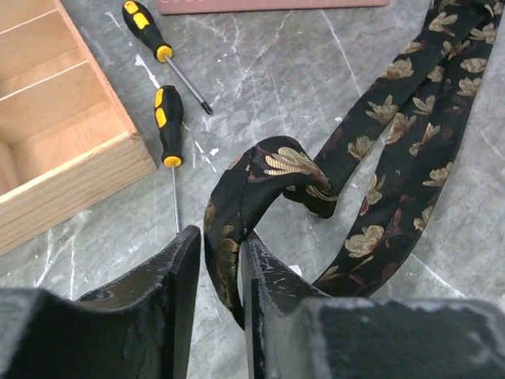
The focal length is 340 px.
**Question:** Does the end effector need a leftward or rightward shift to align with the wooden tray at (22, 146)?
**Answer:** Looks like left.

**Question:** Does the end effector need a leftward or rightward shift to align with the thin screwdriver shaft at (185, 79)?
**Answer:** Looks like left.

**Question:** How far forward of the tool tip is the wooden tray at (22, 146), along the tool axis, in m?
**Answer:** About 0.155 metres.

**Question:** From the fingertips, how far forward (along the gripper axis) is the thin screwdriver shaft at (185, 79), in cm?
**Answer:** Approximately 21.9 centimetres.

